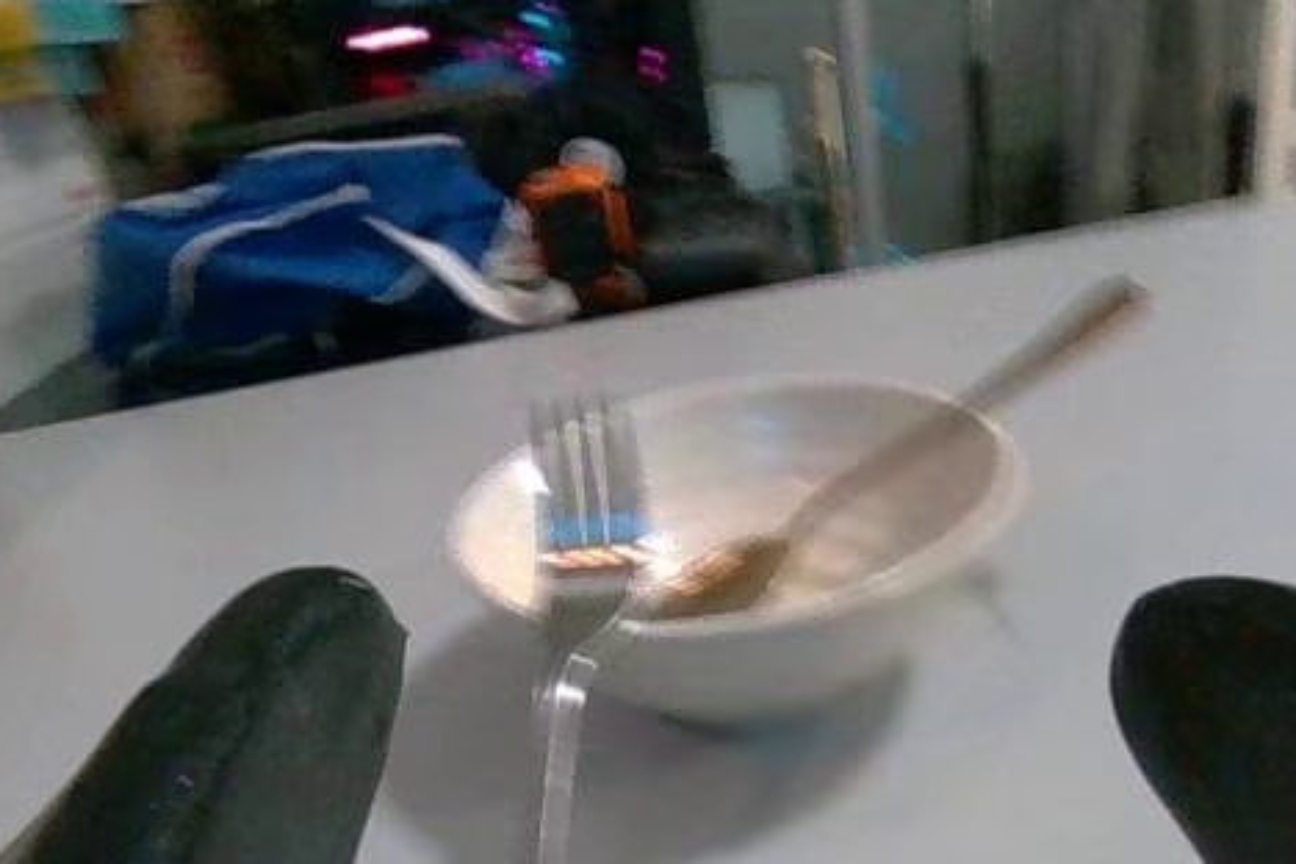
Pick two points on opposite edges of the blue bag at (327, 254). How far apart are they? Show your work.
True size: about 12.8 cm
Edge pixels: (318, 145), (334, 322)
Size in the image = sqrt((334 - 318)^2 + (322 - 145)^2) = 178 px
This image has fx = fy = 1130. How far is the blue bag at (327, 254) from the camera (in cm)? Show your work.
Depth = focal length * true size / size in the image = 1130 * 12.8 / 178 = 81.3 cm
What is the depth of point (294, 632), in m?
0.09
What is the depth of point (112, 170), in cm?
100.3
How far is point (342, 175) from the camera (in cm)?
78.0
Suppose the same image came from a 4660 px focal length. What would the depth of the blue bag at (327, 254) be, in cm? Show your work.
Depth = focal length * true size / size in the image = 4660 * 12.8 / 178 = 335.1 cm
